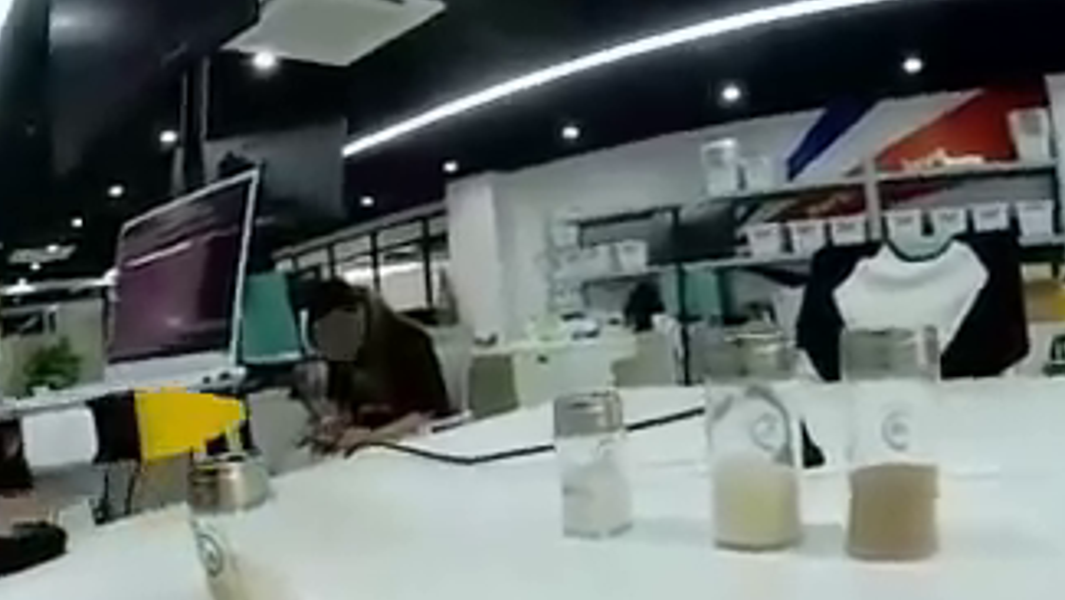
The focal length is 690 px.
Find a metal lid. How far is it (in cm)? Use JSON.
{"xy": [227, 483], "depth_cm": 28.9}
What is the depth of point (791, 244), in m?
5.227
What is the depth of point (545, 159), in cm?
562.3
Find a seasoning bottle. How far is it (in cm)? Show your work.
Location: (752, 434)
Edges: (710, 443), (798, 439)
Size in pixels = sqrt((798 - 710)^2 + (443 - 439)^2) = 88 px
Physical size ≈ 5.0 cm
Depth = focal length * physical size / size in pixels = 690 * 5.0 / 88 = 39.2 cm
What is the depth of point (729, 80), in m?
5.235
